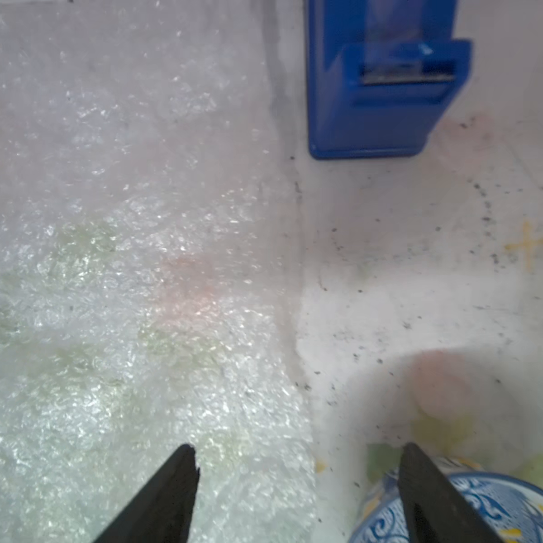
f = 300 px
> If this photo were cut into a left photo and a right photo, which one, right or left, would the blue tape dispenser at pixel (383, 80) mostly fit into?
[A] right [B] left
A
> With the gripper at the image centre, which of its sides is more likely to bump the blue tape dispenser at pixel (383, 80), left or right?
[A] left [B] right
B
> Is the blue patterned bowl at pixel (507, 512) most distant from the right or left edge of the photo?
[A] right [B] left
B
